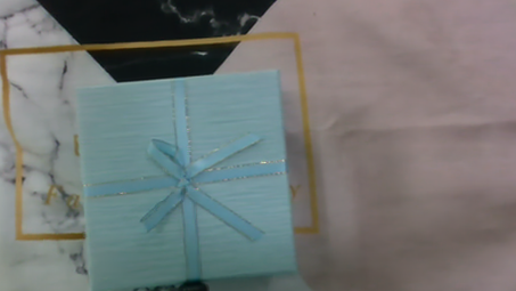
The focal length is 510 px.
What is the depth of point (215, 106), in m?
0.378
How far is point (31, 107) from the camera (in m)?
0.443
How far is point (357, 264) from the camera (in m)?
0.446
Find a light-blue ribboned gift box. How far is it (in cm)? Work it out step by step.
Position in the image: (182, 136)
Edges: (83, 190), (286, 171)
Size in the image = √((286 − 83)² + (190 − 171)²) = 204 px
Actual size ≈ 14.9 cm
Distance from the camera = focal length × actual size ÷ size in the image = 510 × 14.9 ÷ 204 = 37.2 cm
